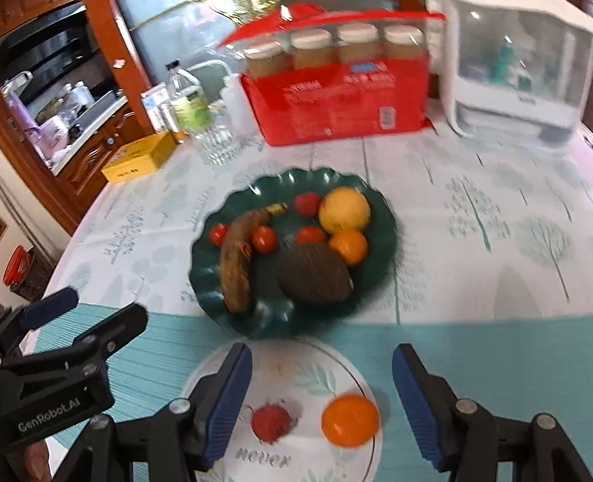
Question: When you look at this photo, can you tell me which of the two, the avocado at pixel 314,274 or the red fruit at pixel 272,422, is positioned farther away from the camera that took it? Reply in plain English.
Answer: It's the avocado.

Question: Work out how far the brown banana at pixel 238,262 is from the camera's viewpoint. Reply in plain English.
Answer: Around 30.6 cm.

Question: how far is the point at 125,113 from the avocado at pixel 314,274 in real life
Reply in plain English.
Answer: About 183.7 cm, straight-line.

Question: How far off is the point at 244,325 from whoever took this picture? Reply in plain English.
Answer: The depth is 27.3 cm.

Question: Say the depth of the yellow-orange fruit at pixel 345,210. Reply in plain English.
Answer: Looks like 30.1 cm.

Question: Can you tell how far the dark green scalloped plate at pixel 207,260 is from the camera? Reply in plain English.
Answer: Somewhere near 34.4 cm.

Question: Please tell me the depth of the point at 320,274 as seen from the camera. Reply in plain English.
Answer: Around 24.9 cm.

